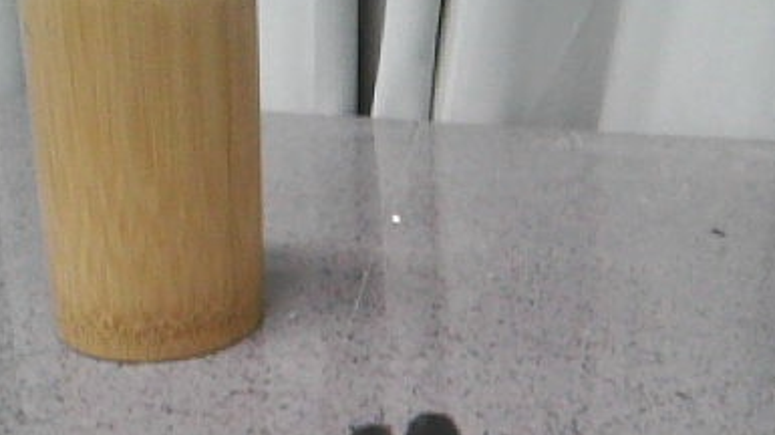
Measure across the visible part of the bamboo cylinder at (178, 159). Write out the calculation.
Real span ~ 7.4 cm
Opposite edges: (37, 163), (259, 157)
Apparent span = sqrt((259 - 37)**2 + (163 - 157)**2) = 222 px
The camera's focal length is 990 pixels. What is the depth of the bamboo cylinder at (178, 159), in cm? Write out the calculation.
Distance from the camera = focal length * real span / apparent span = 990 * 7.4 / 222 = 33.0 cm
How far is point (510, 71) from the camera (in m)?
0.68
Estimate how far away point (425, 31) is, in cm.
67.0
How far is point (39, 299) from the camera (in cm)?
39.6
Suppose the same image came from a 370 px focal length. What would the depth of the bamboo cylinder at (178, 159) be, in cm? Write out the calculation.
Distance from the camera = focal length * real span / apparent span = 370 * 7.4 / 222 = 12.3 cm
